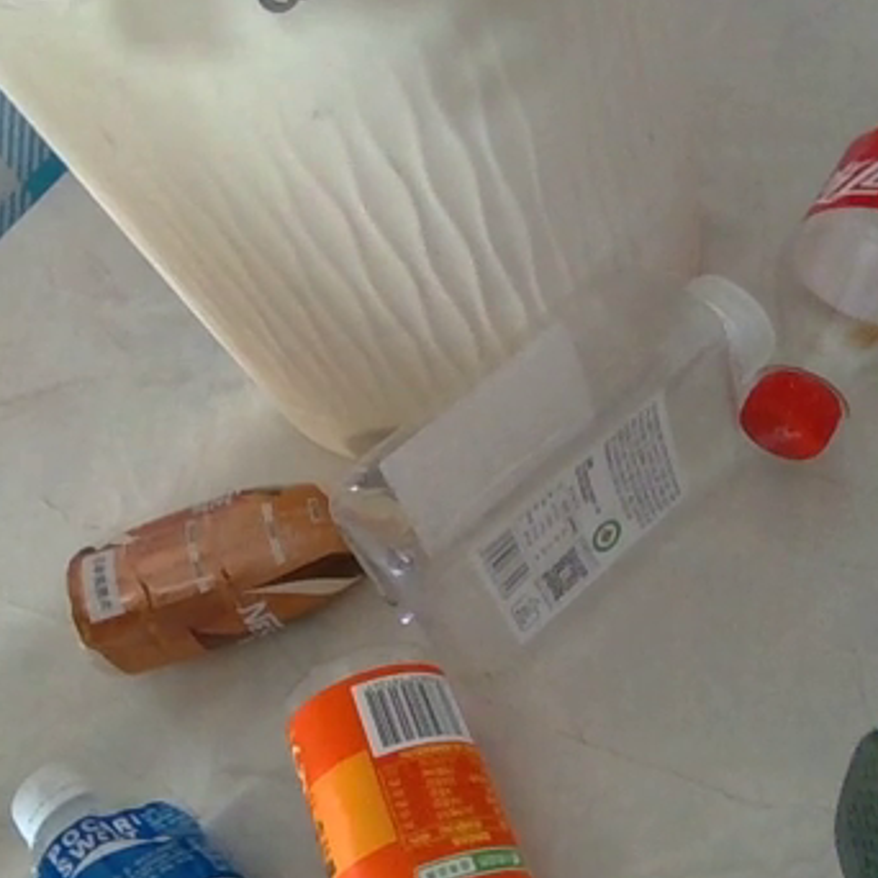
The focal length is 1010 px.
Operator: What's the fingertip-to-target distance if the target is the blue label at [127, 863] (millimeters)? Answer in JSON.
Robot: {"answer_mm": 256}
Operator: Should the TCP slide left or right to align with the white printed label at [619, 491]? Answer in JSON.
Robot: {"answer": "right"}
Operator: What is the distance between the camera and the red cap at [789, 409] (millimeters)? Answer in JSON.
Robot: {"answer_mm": 339}
